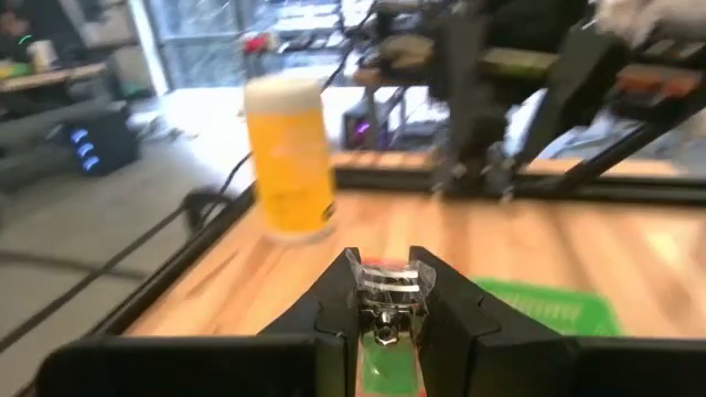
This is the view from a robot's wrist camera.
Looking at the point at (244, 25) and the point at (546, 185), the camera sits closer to the point at (546, 185).
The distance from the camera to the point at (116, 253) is 6.6 feet.
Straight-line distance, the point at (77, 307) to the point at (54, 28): 9.2 feet.
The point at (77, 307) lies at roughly 5.3 feet from the camera.
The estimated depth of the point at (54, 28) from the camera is 10.0 feet.
